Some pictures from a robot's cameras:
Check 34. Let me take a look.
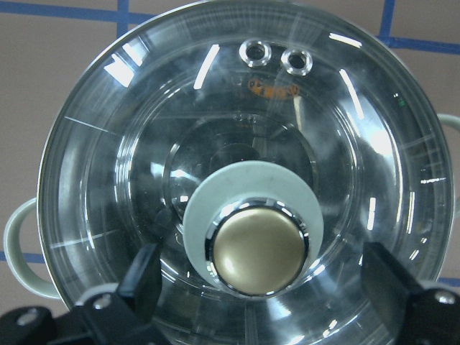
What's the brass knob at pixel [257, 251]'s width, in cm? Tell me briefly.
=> 3.8 cm wide.
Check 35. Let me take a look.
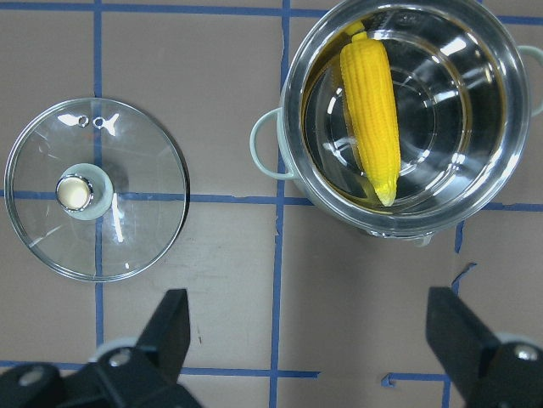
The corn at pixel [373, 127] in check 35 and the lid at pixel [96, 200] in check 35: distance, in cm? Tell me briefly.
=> Roughly 33.1 cm.
